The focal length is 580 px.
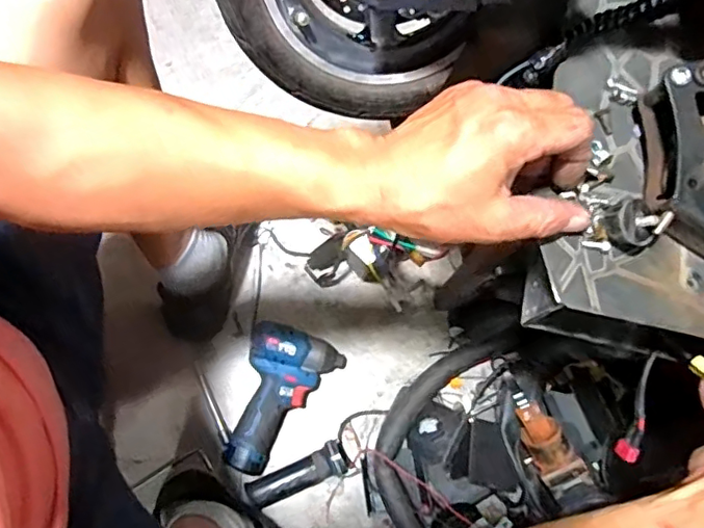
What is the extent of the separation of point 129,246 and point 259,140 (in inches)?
21.75

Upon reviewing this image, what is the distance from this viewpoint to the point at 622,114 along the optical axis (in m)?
0.401

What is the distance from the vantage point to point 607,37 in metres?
0.419

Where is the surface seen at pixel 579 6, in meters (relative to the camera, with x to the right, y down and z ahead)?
(0.165, -0.188, 0.425)

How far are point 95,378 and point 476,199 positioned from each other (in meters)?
0.403

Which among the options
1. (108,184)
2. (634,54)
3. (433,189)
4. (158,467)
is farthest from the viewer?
(158,467)

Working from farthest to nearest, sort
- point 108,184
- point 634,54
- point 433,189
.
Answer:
point 634,54 > point 433,189 > point 108,184

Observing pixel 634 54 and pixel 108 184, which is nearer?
pixel 108 184

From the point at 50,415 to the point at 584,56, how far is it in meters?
0.446

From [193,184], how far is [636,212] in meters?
0.261

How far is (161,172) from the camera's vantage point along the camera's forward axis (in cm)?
31.0

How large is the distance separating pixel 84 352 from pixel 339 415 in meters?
0.374

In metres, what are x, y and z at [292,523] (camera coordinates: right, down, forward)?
(-0.078, 0.331, 0.762)

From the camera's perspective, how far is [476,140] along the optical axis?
32.6cm

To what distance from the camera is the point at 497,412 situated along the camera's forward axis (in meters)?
0.779

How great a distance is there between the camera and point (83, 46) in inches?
16.41

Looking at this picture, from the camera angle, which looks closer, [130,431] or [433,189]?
[433,189]

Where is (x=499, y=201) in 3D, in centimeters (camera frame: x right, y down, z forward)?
(8.4, -3.6, 33.8)

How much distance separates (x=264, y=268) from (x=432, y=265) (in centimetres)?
24.3

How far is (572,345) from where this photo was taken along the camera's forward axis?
0.797 meters

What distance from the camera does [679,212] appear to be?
1.147 feet

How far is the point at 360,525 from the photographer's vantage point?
29.95 inches

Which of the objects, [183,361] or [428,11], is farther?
[183,361]
